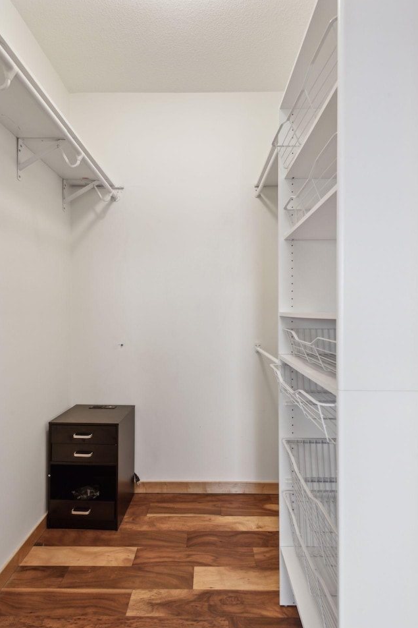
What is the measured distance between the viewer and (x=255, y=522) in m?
2.24

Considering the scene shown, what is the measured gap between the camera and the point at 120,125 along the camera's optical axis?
103 inches

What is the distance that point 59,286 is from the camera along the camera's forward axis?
244cm

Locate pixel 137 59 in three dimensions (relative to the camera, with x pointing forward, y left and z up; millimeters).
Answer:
(2267, 412, 1459)

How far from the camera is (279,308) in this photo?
1665mm

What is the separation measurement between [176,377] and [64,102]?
191cm

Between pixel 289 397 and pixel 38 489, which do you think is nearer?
pixel 289 397

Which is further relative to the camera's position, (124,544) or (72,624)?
(124,544)

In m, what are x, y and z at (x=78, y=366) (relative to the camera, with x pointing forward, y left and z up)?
(2.63, 0.87, -0.35)

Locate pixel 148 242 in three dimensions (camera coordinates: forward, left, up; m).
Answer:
(2.62, 0.40, 0.47)

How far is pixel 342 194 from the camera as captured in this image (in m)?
0.86

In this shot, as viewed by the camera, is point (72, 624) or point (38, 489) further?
point (38, 489)

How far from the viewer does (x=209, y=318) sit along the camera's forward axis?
2625 mm

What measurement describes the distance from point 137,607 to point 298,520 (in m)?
0.74

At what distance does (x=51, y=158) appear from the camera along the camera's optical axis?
2140 mm

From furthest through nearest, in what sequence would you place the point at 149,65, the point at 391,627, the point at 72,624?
the point at 149,65
the point at 72,624
the point at 391,627

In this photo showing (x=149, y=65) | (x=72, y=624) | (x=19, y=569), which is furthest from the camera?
(x=149, y=65)

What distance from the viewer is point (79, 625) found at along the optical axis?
149 cm

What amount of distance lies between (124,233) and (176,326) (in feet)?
2.32

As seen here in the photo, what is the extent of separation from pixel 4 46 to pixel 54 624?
2004mm

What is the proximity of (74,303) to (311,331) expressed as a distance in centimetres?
163

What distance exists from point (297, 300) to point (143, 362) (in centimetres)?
133

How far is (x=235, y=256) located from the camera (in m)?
2.63
